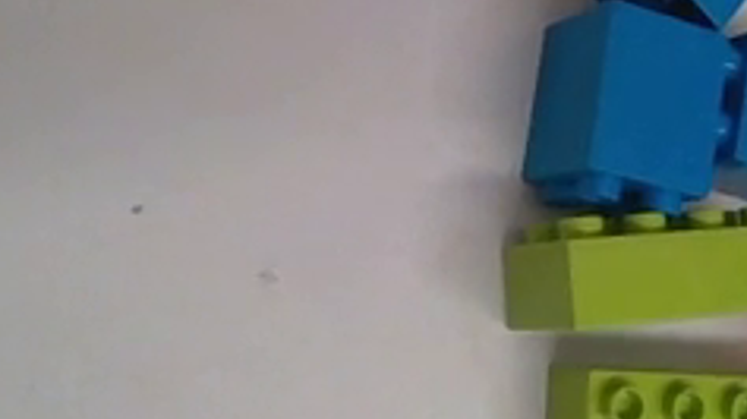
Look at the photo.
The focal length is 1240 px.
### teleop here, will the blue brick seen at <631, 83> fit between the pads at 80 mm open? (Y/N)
Y

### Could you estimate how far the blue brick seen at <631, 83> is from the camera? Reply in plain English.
The blue brick seen at <631, 83> sits about 268 mm away.

